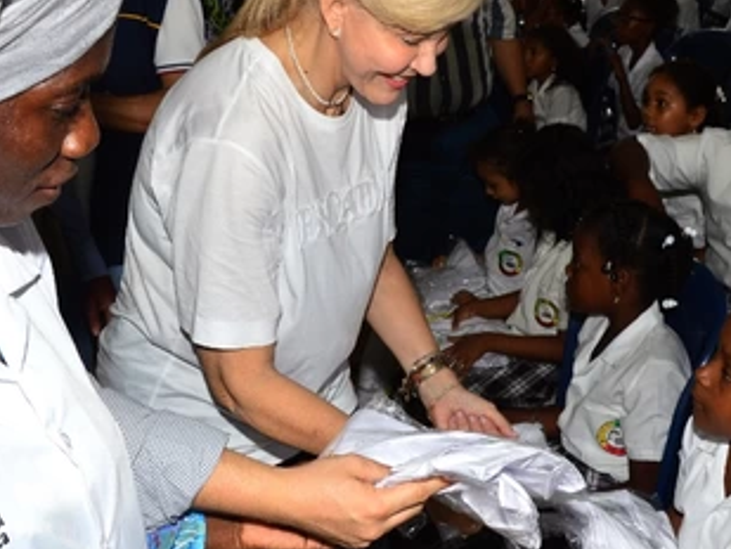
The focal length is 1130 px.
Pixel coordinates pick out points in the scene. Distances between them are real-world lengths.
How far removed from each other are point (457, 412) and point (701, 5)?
6.74m

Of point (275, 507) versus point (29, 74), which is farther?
point (275, 507)

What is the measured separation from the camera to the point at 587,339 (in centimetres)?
277

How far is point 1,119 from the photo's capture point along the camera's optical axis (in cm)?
109

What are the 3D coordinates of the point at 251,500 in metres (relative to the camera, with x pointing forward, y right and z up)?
(1.48, -0.15, -0.29)

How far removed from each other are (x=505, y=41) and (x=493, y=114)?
33cm

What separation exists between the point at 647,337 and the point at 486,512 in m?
1.23

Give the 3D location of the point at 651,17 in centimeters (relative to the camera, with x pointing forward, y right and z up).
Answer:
(592, 152, 137)

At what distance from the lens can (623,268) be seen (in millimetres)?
2602

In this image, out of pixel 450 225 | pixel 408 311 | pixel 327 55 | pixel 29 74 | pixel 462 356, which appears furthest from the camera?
pixel 450 225

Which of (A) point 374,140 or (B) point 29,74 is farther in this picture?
(A) point 374,140

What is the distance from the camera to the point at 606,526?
1874mm

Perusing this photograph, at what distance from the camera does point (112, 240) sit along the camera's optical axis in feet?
10.1

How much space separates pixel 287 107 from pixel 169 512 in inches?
25.2

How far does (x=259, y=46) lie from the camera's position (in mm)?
1769

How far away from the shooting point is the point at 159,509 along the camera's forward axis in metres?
1.46

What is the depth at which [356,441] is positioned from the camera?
60.4 inches

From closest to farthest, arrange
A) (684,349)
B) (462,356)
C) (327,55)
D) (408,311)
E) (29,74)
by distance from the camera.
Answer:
(29,74) → (327,55) → (408,311) → (684,349) → (462,356)

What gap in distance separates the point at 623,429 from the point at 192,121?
1.31 meters

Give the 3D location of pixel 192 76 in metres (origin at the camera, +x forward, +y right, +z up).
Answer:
(1.81, -0.28, 0.32)

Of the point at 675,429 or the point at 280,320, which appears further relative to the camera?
the point at 675,429

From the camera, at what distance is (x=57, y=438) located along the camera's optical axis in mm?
1208

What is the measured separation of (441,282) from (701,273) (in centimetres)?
124
